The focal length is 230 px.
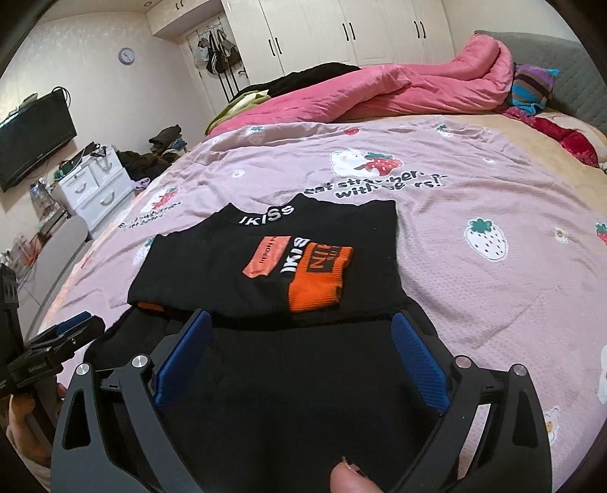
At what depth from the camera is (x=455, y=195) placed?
0.958 feet

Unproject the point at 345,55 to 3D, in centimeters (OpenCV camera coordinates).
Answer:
(46.2, -205.5, 180.3)

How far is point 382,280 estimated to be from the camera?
21.5 cm

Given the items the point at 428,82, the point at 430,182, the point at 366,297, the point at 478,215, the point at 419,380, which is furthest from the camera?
the point at 428,82

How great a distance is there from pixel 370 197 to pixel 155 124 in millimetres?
2682

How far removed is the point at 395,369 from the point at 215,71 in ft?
11.661

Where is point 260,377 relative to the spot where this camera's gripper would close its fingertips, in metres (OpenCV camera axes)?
(-0.034, 0.066, 0.034)

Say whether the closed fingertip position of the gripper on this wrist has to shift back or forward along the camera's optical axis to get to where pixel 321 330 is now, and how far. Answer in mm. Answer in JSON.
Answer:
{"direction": "forward", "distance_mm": 75}

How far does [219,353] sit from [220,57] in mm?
3436

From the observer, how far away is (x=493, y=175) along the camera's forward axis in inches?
11.87

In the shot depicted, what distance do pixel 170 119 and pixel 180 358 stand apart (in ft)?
9.994

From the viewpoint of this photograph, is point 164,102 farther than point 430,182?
Yes

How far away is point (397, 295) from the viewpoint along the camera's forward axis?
199mm

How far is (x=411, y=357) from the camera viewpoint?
8.9 centimetres

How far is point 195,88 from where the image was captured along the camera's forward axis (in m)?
2.558

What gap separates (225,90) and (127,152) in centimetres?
189.6

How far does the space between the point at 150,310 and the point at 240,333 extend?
154 millimetres

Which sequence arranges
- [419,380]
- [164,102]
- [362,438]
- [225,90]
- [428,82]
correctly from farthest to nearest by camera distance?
[225,90], [164,102], [428,82], [362,438], [419,380]

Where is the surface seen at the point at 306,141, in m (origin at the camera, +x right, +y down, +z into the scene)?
(0.014, -0.313, 0.628)

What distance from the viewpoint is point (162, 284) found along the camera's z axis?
27.5 centimetres

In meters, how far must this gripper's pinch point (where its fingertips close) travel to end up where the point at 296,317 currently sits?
0.092

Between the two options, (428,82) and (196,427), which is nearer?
(196,427)

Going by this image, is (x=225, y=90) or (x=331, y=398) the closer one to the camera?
(x=331, y=398)

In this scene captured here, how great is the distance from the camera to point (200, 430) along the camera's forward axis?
138 millimetres

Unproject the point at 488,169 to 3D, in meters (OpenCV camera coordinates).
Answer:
(0.359, -0.153, 0.321)

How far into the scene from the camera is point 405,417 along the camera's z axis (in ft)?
0.364

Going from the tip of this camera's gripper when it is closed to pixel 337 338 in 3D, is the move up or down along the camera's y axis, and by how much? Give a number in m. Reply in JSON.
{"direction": "down", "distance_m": 0.042}
